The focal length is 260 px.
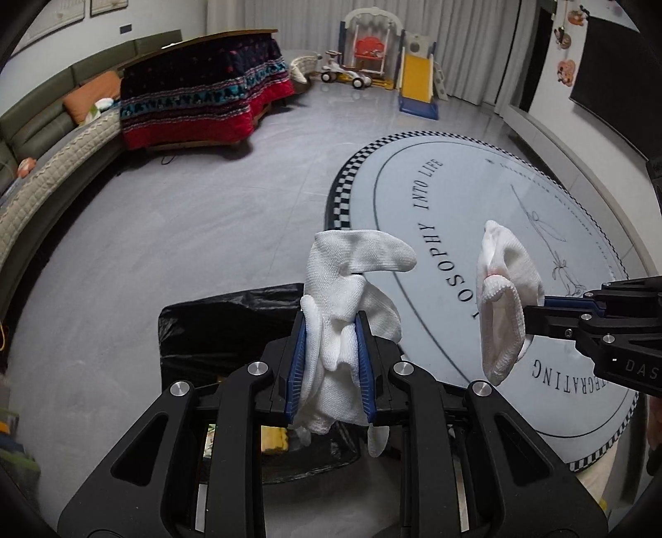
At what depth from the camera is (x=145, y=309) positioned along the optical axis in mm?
636

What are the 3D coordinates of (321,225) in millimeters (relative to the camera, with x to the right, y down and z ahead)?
(-39, -135, 893)

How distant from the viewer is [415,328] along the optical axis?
22.6cm

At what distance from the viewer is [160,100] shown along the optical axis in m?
0.908

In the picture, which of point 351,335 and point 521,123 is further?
point 521,123

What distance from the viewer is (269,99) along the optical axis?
4.690 feet

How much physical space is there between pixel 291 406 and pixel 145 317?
794mm

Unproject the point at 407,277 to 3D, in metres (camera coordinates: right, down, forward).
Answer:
(0.079, 0.014, 0.262)

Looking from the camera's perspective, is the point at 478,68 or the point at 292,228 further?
the point at 478,68

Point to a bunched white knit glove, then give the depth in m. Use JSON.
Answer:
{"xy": [352, 269], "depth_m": 0.122}

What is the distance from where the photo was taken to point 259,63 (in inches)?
42.50

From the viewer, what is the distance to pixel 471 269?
275 mm

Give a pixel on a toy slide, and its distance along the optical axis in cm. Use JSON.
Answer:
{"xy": [418, 79], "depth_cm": 201.3}

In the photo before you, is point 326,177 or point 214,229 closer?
point 214,229

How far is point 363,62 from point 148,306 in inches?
124.95

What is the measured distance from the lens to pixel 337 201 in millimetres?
329

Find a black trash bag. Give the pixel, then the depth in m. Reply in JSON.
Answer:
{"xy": [224, 323], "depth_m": 0.438}

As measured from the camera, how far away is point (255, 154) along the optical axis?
1191mm

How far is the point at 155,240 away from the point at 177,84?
799 millimetres

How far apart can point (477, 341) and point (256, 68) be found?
1.546 metres
